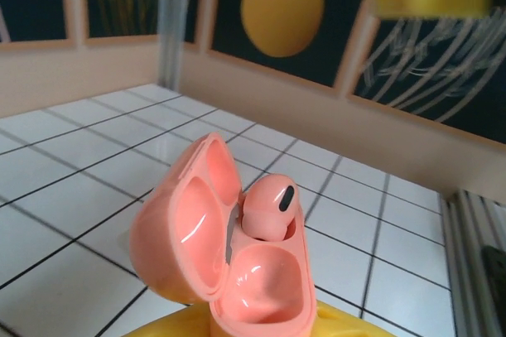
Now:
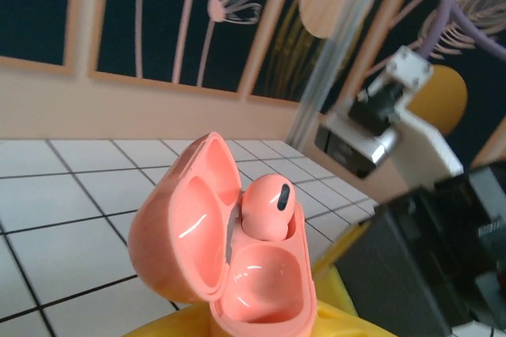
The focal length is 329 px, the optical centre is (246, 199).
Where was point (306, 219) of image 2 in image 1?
hidden
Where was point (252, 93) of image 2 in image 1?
[89, 35]
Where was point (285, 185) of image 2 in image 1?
moved
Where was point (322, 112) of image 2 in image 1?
[188, 40]
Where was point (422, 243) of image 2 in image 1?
hidden
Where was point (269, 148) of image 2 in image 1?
[138, 97]
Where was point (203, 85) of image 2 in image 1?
[13, 40]
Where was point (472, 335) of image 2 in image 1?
[362, 235]
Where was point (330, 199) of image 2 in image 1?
hidden
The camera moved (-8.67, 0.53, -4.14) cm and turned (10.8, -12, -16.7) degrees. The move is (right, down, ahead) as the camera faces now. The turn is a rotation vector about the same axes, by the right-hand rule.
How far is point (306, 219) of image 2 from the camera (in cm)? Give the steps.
Same point in image 1: hidden, so can't triangulate
Estimated depth: about 56.3 cm
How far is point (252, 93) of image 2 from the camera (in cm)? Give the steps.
Same point in image 1: (89, 35)
Lens distortion: small
With the camera's turn undone = (89, 35) rotated by (-10.8, 12, 16.7) degrees = (212, 90)
Disparity in x = 212 - 252 = -40 px
Pixels from centre = 212 - 246 = -34 px
Depth = (focal length * move right - pixels from centre * move ahead) / disparity = (329 * (-8.67) - (-34) * (-4.14)) / (-40) = (-2852.43 - 140.76) / (-40) = -2993.19 / (-40) = 74.8 cm
